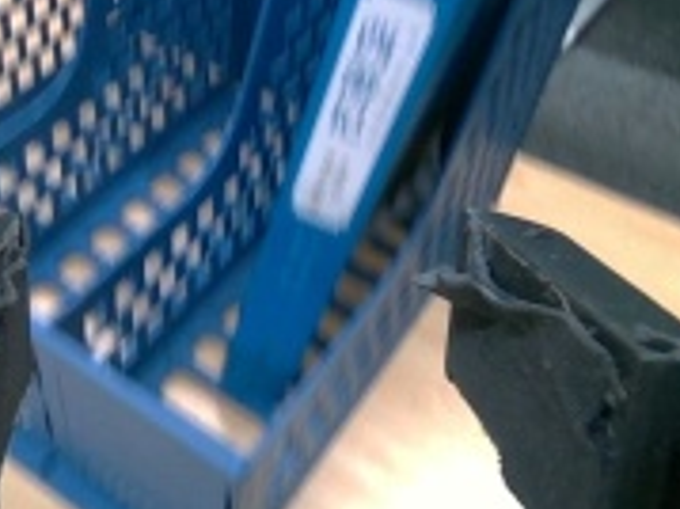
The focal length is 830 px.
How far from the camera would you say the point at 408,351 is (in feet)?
1.294

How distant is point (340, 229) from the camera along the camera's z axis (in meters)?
0.279

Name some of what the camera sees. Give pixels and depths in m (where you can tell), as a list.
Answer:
- blue book (396,100): 0.239 m
- blue three-slot file rack (131,229)

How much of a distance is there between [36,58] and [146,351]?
0.608ft

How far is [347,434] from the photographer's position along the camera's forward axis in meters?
0.360

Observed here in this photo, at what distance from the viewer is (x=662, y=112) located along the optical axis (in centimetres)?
175.1

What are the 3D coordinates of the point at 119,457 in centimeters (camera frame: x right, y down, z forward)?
(-7.5, 6.9, 27.5)

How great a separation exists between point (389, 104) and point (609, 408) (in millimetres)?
172

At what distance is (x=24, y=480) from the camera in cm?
31.9

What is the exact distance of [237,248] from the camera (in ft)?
1.277

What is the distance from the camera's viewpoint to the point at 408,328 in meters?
0.393

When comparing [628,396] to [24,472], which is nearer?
[628,396]

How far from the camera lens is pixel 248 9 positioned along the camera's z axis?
1.501 ft

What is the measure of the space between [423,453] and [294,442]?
0.096m

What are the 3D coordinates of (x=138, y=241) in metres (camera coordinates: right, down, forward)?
(-0.079, -0.005, 0.317)

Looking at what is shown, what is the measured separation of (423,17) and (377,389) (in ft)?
0.653

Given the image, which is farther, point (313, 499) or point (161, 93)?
point (161, 93)

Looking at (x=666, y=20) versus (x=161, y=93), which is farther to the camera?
(x=666, y=20)
